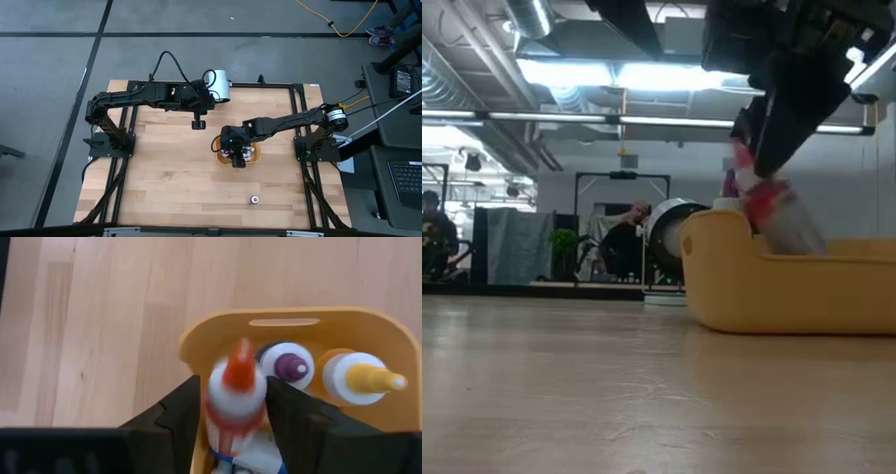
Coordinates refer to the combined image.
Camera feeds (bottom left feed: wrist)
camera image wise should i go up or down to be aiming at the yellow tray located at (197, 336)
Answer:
Move up in the image.
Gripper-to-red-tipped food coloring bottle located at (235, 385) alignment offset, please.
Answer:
0.0 centimetres to the right and 1.1 centimetres up, roughly.
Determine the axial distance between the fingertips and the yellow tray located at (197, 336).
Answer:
5.5 centimetres in the pointing direction.
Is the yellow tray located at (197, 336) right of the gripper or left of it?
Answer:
From what I can see, left.
